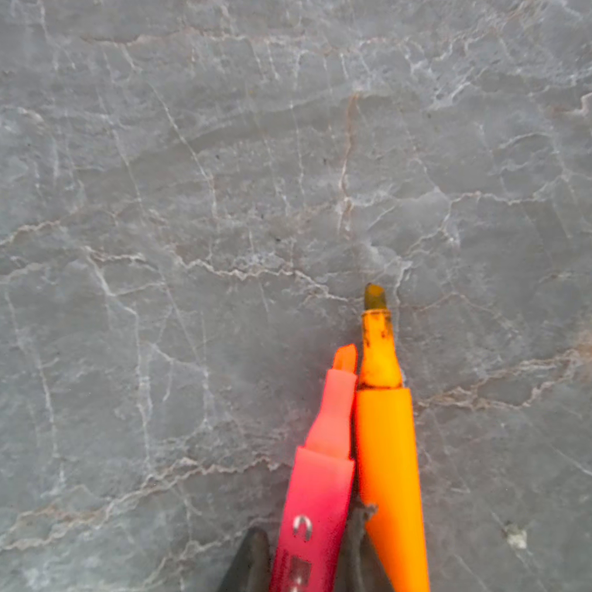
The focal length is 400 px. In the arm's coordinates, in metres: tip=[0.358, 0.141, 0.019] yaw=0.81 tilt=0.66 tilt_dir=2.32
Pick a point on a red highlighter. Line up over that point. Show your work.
Red highlighter: at (303, 571)
Where the gripper would land: (299, 551)
Gap right in the image ≈ 0.001 m
Gap up in the image ≈ -0.002 m
Image right, in the arm's axes = (cos(yaw), sin(yaw)) = (cos(0.81), sin(0.81)) = (0.689, 0.724)
Image up, in the arm's axes = (-sin(yaw), cos(yaw)) = (-0.724, 0.689)
Move = gap right * image right + gap up * image up = 0.001 * (0.689, 0.724) + (-0.002) * (-0.724, 0.689) = (0.002, -0.001) m
Goal = tip + move = (0.358, 0.141) + (0.002, -0.001) = (0.360, 0.140) m
Length of the move = sqrt(0.002^2 + (-0.001)^2) = 0.002 m
Lined up before moving (within 0.02 m)? 0.002 < 0.02, so yes
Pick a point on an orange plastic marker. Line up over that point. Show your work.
Orange plastic marker: at (385, 417)
Where the gripper would land: (299, 551)
Gap right in the image ≈ 0.021 m
Gap up in the image ≈ 0.029 m
Image right, in the arm's axes = (cos(yaw), sin(yaw)) = (cos(0.81), sin(0.81)) = (0.689, 0.724)
Image up, in the arm's axes = (-sin(yaw), cos(yaw)) = (-0.724, 0.689)
Move = gap right * image right + gap up * image up = 0.021 * (0.689, 0.724) + 0.029 * (-0.724, 0.689) = (-0.007, 0.035) m
Goal = tip + move = (0.358, 0.141) + (-0.007, 0.035) = (0.351, 0.176) m
Length of the move = sqrt((-0.007)^2 + 0.035^2) = 0.036 m
Lined up before moving (within 0.02 m)? 0.036 >= 0.02, so no
